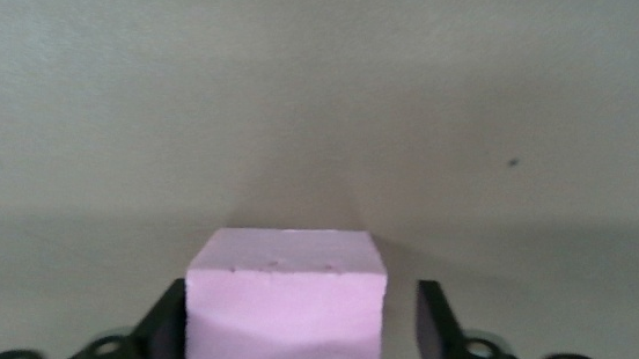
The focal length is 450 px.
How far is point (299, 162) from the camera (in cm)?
19.0
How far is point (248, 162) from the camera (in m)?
0.189
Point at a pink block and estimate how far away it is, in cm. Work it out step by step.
Position in the image: (286, 302)
Edge pixels: (188, 323), (381, 327)
Apparent size = sqrt((381 - 188)^2 + (327 - 323)^2) = 193 px
Physical size ≈ 5.9 cm
Depth = focal length * physical size / apparent size = 450 * 5.9 / 193 = 13.8 cm
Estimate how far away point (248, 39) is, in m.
0.188
